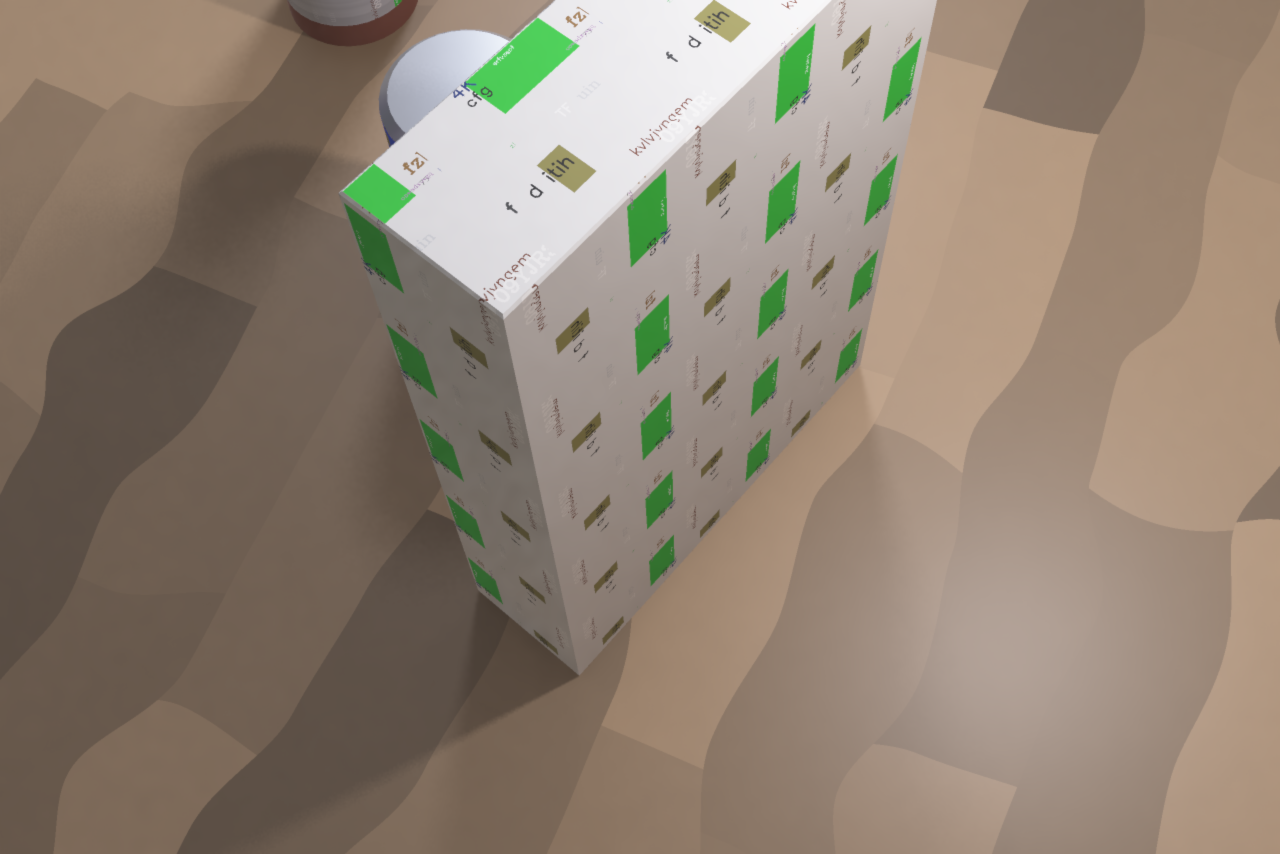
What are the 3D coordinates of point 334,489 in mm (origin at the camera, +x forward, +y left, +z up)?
(659, 130, -27)

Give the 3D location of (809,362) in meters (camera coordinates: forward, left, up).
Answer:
(0.608, -0.067, 0.025)

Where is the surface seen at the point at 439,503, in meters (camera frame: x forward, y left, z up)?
(0.655, 0.085, -0.032)

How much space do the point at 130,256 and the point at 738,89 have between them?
414 millimetres

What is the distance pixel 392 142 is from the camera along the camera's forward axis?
59.8 cm

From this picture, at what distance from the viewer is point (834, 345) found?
2.041 ft

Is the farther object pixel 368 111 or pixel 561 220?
pixel 368 111

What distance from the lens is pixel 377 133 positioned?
2.432ft

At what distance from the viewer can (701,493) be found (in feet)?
1.964

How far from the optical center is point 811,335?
58.6 cm

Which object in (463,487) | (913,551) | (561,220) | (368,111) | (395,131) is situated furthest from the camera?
(368,111)

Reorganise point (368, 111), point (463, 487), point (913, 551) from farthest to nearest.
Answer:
point (368, 111) > point (913, 551) > point (463, 487)

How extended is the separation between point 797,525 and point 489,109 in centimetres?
30.1

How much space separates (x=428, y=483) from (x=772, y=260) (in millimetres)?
225

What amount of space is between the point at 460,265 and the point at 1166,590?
0.380 metres

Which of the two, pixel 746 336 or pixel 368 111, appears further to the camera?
pixel 368 111

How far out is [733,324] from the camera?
1.652 feet

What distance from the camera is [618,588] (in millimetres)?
587

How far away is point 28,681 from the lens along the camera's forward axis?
2.052ft

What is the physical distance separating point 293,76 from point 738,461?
12.38 inches

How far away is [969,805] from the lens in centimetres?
59.3

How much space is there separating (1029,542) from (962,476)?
1.54 inches

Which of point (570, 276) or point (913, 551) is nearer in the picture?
point (570, 276)
